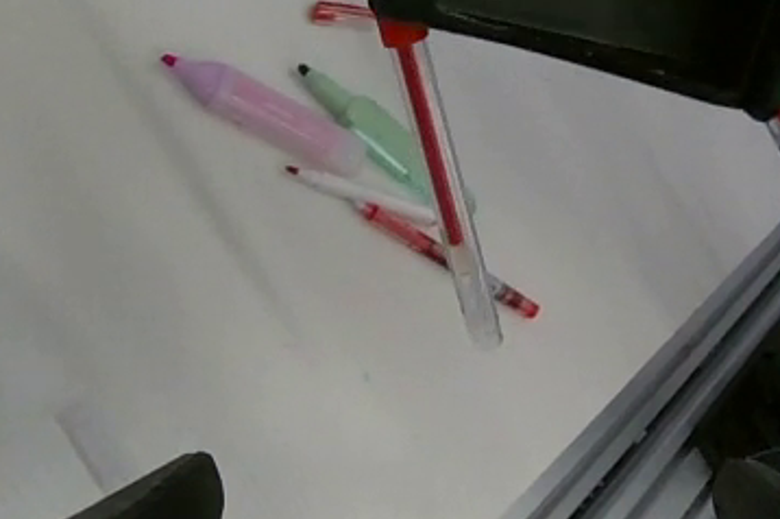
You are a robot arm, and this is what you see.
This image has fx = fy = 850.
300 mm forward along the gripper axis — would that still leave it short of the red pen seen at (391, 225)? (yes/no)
no
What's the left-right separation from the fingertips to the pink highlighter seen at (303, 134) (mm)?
left 87 mm
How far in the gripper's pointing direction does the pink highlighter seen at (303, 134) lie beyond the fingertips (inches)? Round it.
around 10 in
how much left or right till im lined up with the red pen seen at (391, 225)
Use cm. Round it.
left 5 cm
